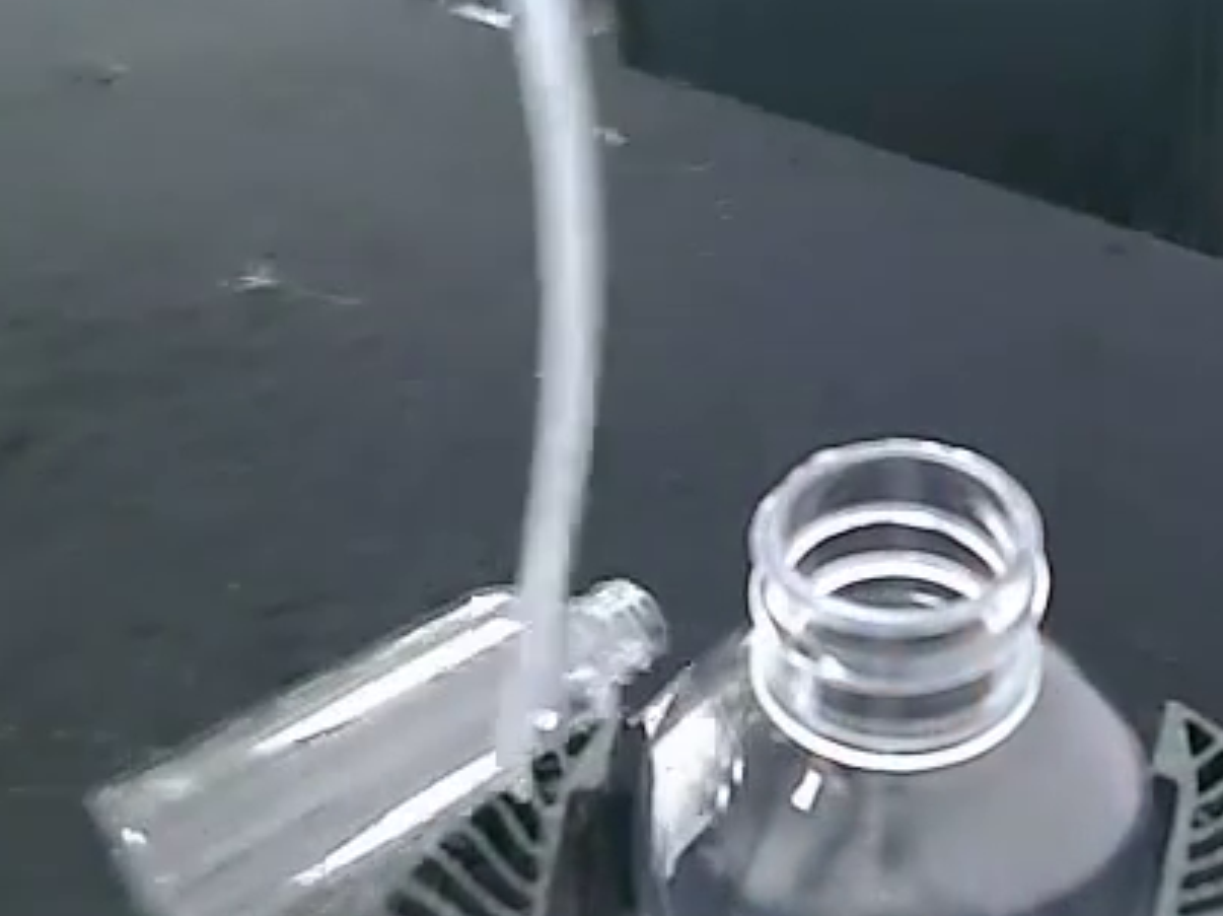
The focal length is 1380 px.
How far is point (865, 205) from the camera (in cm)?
44.2
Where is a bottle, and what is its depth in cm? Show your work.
Pixel: (889, 859)
Edges: (640, 847), (1139, 847)
Span in pixels = 1139 - 640 = 499 px
Real span ≈ 4.1 cm
Distance from the camera = focal length · real span / span in pixels = 1380 · 4.1 / 499 = 11.3 cm
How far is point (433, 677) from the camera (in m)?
0.282
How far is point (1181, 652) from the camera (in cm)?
31.2
